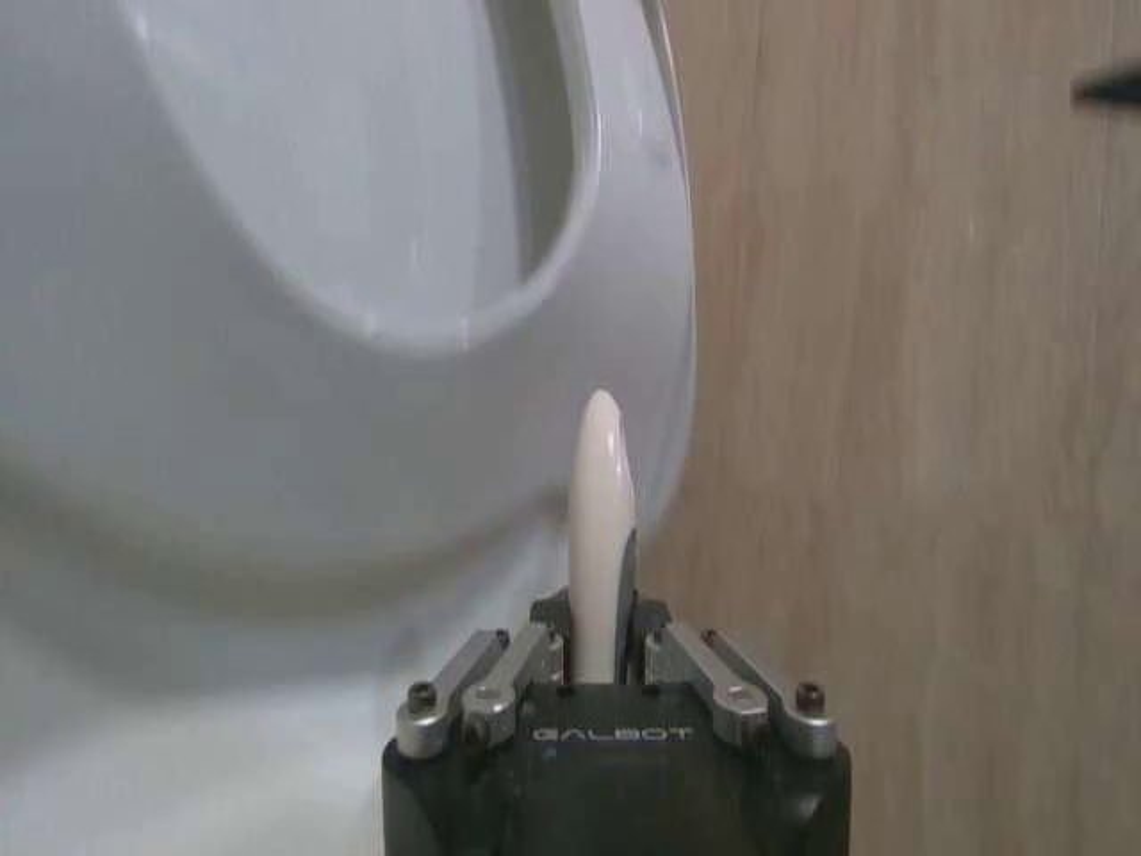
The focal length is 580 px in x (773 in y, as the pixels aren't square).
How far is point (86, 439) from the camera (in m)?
0.156
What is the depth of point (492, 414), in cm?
24.6
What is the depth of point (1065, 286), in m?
0.453
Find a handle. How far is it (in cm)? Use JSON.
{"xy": [601, 502], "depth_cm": 18.1}
